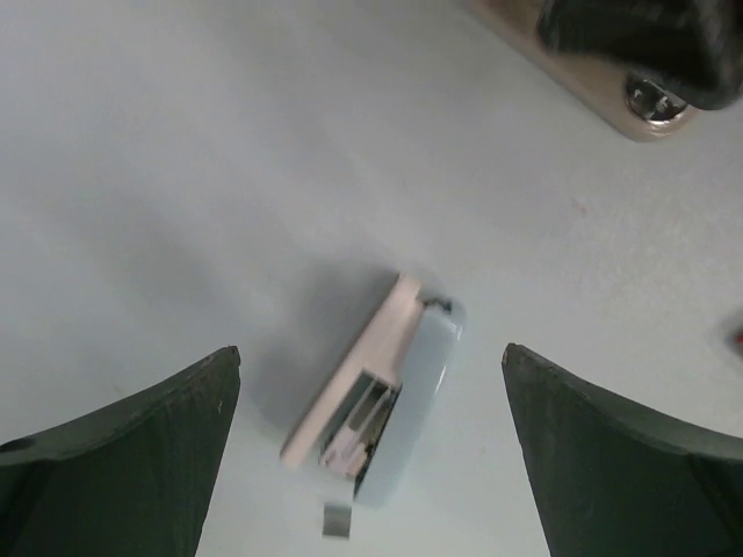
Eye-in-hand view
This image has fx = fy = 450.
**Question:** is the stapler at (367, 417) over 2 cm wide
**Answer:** Yes

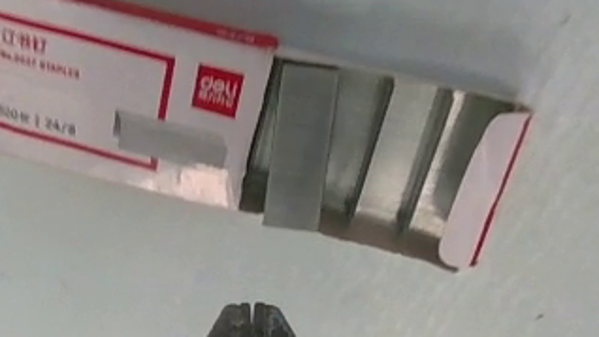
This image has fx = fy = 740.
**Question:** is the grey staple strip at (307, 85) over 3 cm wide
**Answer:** No

